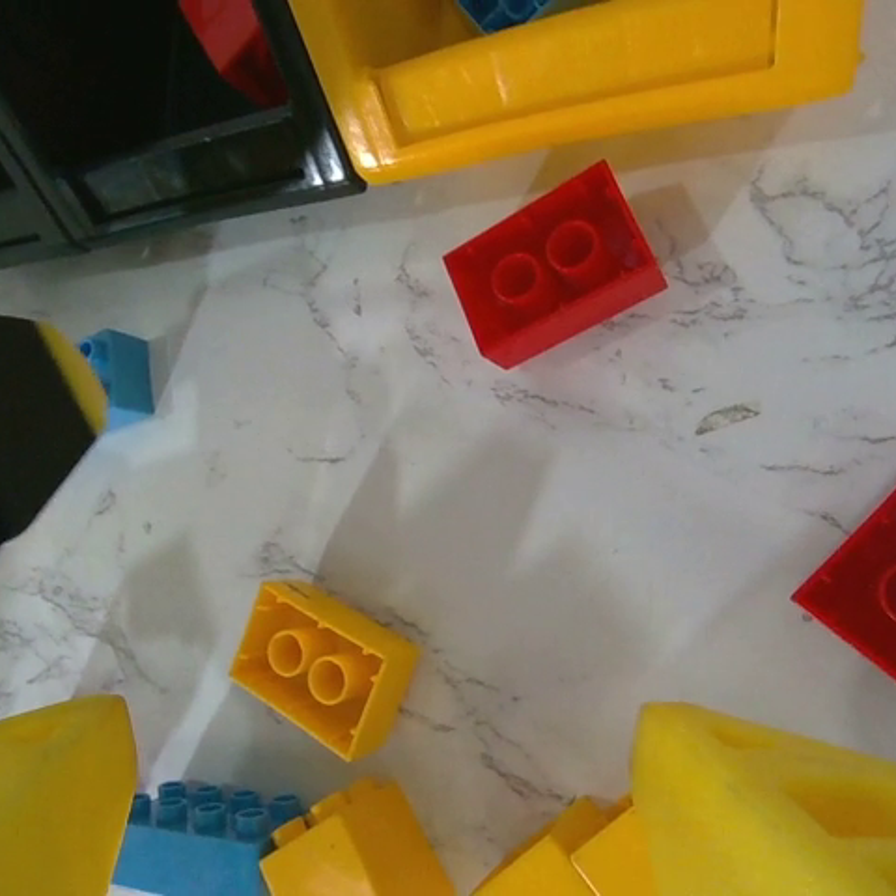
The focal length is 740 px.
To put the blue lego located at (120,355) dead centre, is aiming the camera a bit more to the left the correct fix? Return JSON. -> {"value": "yes"}
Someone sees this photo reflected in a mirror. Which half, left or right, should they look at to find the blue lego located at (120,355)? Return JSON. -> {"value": "right"}
